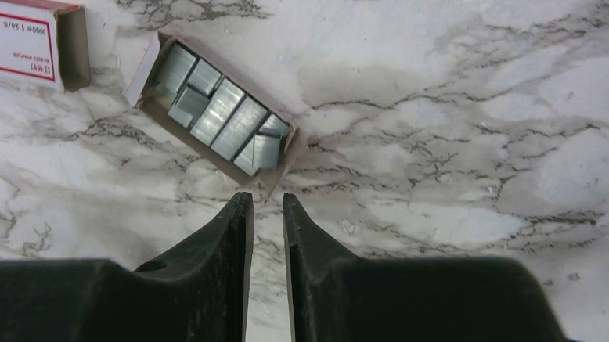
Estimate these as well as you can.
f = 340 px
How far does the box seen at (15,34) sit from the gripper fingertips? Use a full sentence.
The box seen at (15,34) is located 0.137 m from the end effector's fingertips.
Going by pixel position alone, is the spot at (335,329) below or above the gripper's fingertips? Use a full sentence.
In the picture, the spot at (335,329) is below the gripper's fingertips.
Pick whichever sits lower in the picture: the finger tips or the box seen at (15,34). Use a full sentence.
The finger tips are lower in the picture.
